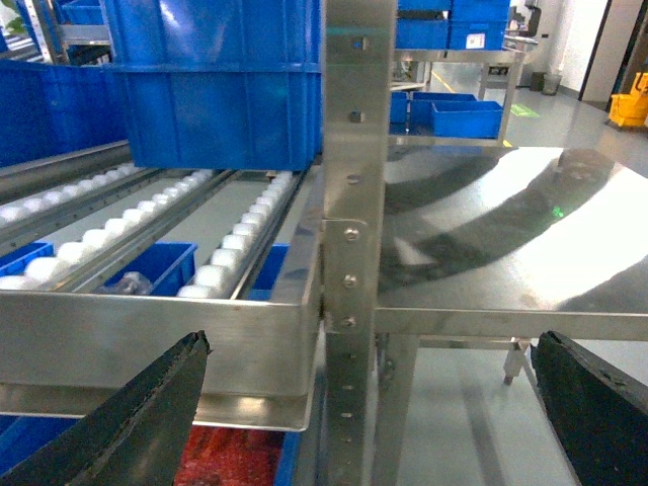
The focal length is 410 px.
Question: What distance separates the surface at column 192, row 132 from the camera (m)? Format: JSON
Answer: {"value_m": 0.681}

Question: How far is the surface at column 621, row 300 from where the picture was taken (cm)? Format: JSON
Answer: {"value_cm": 44.8}

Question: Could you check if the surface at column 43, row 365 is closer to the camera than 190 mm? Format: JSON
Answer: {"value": false}

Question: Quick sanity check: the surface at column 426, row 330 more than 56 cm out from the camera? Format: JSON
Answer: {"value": false}

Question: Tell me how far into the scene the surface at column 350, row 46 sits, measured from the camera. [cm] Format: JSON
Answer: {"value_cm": 27.0}

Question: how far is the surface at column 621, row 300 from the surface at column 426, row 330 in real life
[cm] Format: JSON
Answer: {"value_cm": 21.8}

